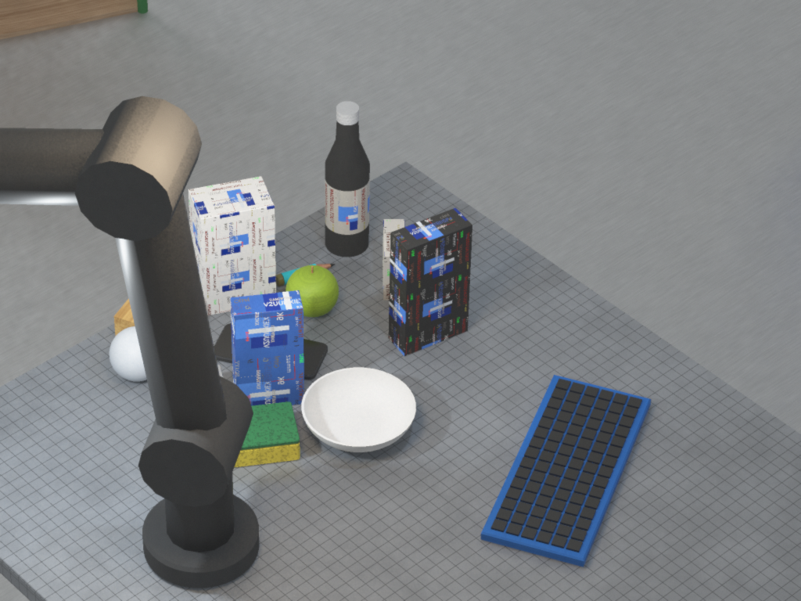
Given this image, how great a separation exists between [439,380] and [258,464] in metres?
0.28

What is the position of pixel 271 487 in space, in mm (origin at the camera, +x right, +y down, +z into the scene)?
(-159, 231, 3264)

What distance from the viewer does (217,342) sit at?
3450 millimetres

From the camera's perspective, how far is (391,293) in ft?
11.20

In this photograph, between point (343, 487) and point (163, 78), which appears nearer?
point (343, 487)

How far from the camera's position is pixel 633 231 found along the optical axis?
4.87m

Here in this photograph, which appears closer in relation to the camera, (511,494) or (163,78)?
(511,494)

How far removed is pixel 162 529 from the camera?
10.366 ft

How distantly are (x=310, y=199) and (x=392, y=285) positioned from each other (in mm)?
1541

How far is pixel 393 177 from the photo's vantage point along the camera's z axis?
372.8 cm

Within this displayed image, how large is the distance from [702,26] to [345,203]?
6.559 ft

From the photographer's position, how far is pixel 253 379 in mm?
3333

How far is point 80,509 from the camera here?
10.600 feet

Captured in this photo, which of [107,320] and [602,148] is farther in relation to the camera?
[602,148]

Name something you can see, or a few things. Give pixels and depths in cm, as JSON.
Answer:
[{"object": "bowl", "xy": [358, 409], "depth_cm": 336.5}]

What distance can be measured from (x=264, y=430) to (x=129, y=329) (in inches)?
9.19

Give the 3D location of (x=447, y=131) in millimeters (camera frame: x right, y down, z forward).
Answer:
(91, -326, 5090)

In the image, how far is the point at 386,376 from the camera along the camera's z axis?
336.8 centimetres
